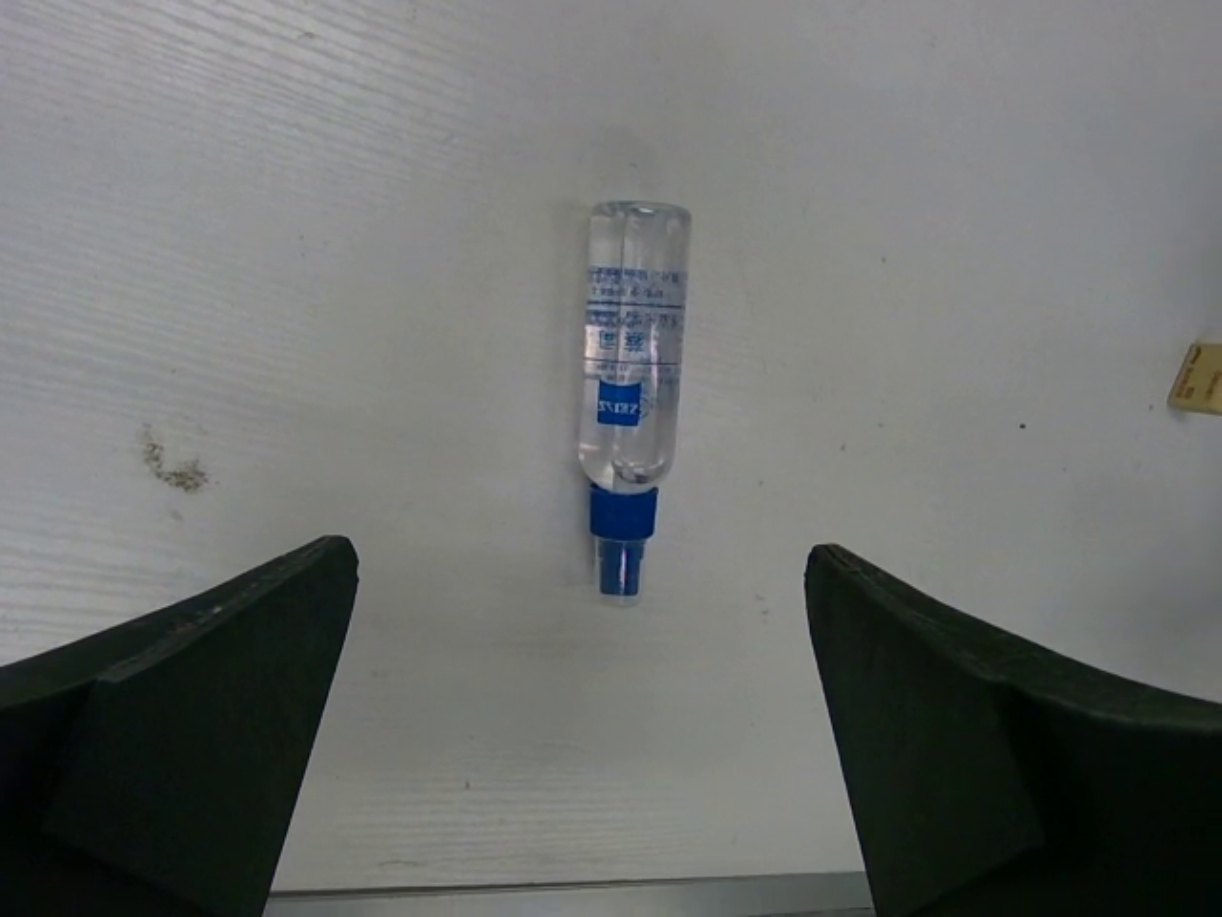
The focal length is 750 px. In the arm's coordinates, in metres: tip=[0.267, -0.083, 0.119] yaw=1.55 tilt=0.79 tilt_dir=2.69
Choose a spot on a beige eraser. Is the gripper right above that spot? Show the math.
Beige eraser: at (1190, 392)
Going straight down, the gripper lands at: (462, 469)
Error right in the image ≈ 0.349 m
Error up in the image ≈ 0.018 m
Image right, in the arm's axes = (cos(yaw), sin(yaw)) = (cos(1.55), sin(1.55)) = (0.021, 1.000)
Image up, in the arm's axes = (-sin(yaw), cos(yaw)) = (-1.000, 0.021)
Move = error right * image right + error up * image up = 0.349 * (0.021, 1.000) + 0.018 * (-1.000, 0.021) = (-0.011, 0.349) m
Goal = tip + move = (0.267, -0.083) + (-0.011, 0.349) = (0.256, 0.266) m
Length of the move = sqrt((-0.011)^2 + 0.349^2) = 0.349 m
Lined up (within 0.02 m)? 0.349 >= 0.02, so no
